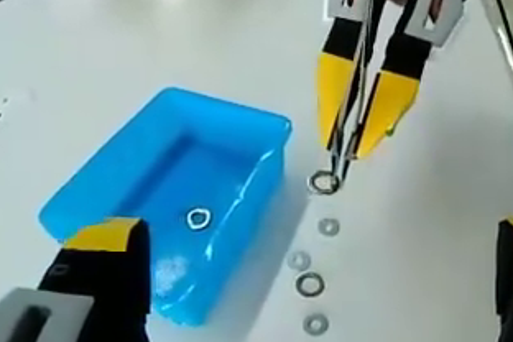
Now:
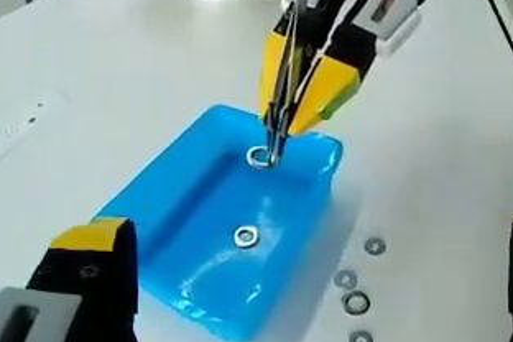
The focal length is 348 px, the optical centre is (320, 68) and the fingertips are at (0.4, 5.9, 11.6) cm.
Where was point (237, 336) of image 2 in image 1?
[190, 319]
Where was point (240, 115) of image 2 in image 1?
[195, 98]
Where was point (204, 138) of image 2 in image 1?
[157, 122]
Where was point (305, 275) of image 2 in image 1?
[256, 256]
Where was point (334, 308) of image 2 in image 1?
[287, 290]
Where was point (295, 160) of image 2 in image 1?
[246, 140]
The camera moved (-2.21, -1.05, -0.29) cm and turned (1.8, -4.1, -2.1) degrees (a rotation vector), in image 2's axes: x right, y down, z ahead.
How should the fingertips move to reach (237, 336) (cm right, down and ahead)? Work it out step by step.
In image 1: (190, 319)
Lens distortion: too large to triangulate
Estimated depth ≈ 14.8 cm
Right of the camera ≈ -4.6 cm
Down from the camera ≈ 15.0 cm
Offset = (right, down, depth) - fingertips = (-4.6, 15.0, 14.8) - (0.4, 5.9, 11.6) = (-5.0, 9.1, 3.2) cm
Would closing now pinch that exact spot? no
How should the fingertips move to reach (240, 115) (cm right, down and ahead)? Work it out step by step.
In image 1: (195, 98)
Lens distortion: too large to triangulate
Estimated depth ≈ 28.9 cm
Right of the camera = (x - centre x) × depth / focal length = (240 - 320) × 28.9 / 348 = -6.6 cm
Down from the camera = (y - centre y) × depth / focal length = (115 - 68) × 28.9 / 348 = 3.9 cm
Offset = (right, down, depth) - fingertips = (-6.6, 3.9, 28.9) - (0.4, 5.9, 11.6) = (-7.0, -2.0, 17.3) cm
Would closing now pinch that exact spot? no
